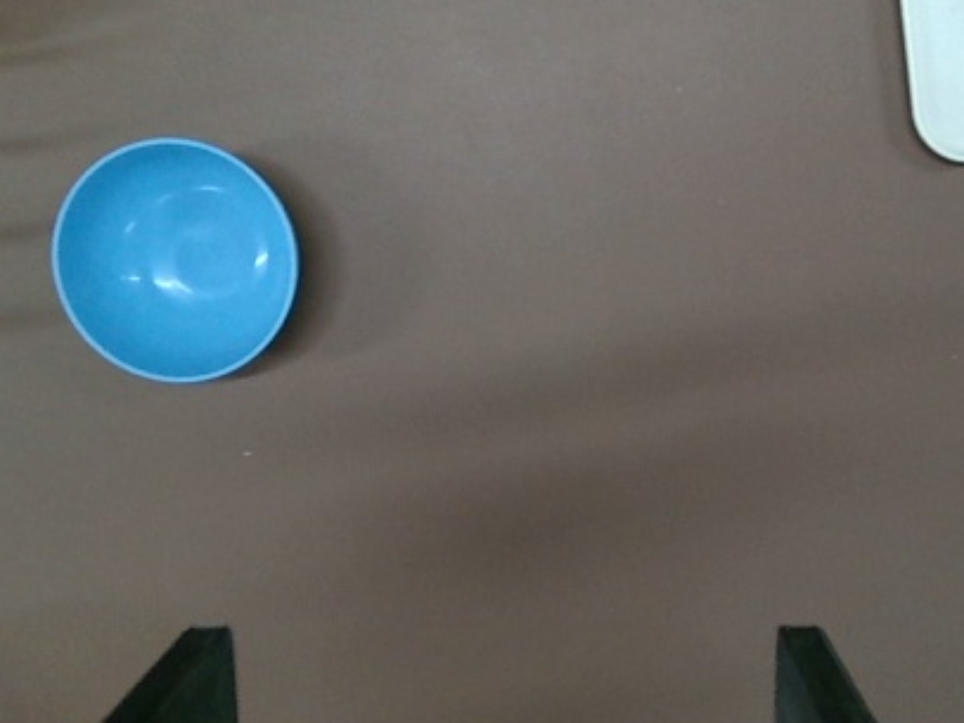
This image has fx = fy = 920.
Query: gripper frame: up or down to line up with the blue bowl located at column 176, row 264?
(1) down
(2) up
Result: (2)
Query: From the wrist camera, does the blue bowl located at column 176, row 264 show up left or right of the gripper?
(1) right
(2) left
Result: (2)
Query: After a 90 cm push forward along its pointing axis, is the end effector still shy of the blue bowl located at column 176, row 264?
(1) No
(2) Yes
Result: (1)
